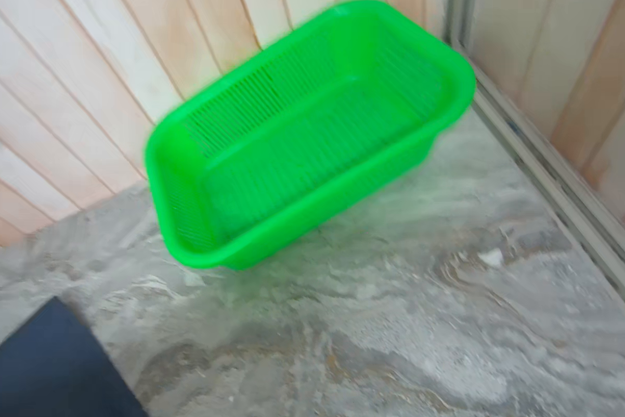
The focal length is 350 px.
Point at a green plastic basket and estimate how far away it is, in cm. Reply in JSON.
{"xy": [331, 112], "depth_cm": 52.1}
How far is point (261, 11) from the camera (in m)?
0.477
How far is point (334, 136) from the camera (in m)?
0.500
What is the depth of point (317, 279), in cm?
42.1
